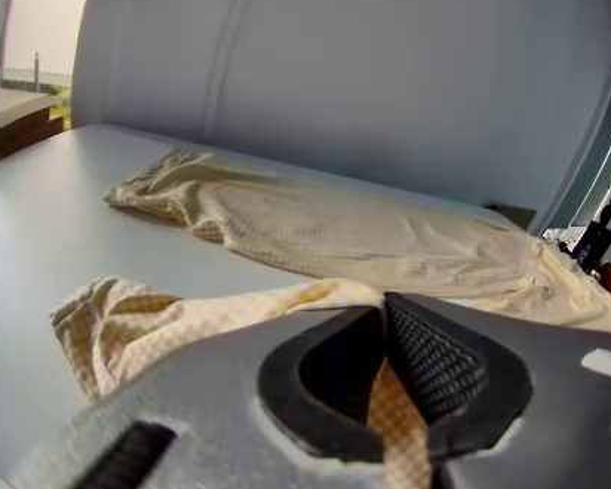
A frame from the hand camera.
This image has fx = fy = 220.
> For the log: distance between the pants at column 341, row 236 and the spot at column 537, row 316?
[A] 0.143 m
[B] 0.068 m
[C] 0.305 m
[D] 0.032 m
[C]
> For the log: distance between the spot at column 181, row 288 and the spot at column 260, row 267?
[A] 0.076 m
[B] 0.348 m
[C] 0.162 m
[D] 0.035 m
[A]
> For the log: distance between the spot at column 184, row 270 and the spot at column 356, row 223?
[A] 0.031 m
[B] 0.120 m
[C] 0.238 m
[D] 0.061 m
[C]
> For the log: distance between the spot at column 507, row 6 and the spot at column 281, row 39?
[A] 2.249 m
[B] 1.049 m
[C] 0.716 m
[D] 1.536 m
[C]
> How far away does the pants at column 341, row 236 sit from the point where this was shot?
[A] 0.586 m
[B] 0.306 m
[B]
> From the camera, how far is the spot at column 507, row 6?
[A] 0.111 m
[B] 0.236 m
[B]
